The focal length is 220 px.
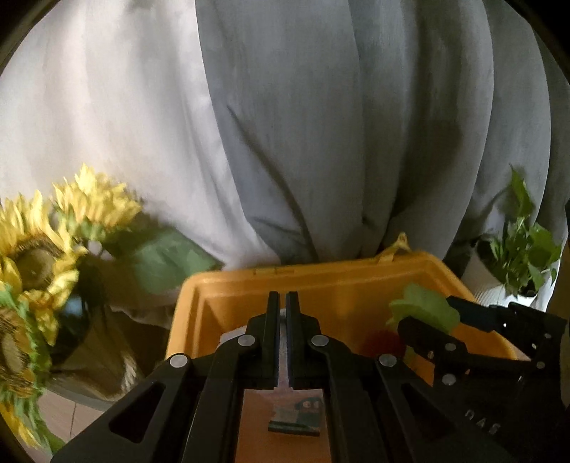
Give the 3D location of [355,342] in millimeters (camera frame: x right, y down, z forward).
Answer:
(94, 130, 252)

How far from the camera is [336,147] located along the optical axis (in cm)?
17.9

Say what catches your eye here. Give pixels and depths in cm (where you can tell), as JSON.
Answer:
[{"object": "green soft toy", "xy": [423, 308], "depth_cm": 11.2}, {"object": "white pot", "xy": [482, 274]}, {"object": "orange bin", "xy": [320, 285], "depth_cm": 21.3}, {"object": "small printed packet", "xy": [299, 417]}]

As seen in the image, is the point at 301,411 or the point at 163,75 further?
the point at 301,411

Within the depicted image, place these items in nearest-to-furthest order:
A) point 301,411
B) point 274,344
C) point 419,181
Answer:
point 274,344
point 301,411
point 419,181

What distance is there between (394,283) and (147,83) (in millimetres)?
323

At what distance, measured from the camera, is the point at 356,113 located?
0.520 ft

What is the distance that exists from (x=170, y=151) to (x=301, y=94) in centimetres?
12.3

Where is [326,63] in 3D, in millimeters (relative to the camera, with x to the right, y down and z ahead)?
(35, -142, 129)

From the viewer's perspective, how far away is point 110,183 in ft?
0.510

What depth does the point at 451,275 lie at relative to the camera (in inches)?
7.85

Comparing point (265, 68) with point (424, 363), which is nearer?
point (265, 68)

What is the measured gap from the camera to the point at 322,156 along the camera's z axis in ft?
0.609

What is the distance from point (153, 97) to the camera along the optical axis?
132 millimetres

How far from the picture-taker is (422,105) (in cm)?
19.9

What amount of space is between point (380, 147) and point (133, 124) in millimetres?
238

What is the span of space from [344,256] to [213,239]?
0.528ft

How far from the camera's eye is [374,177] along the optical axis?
0.729ft
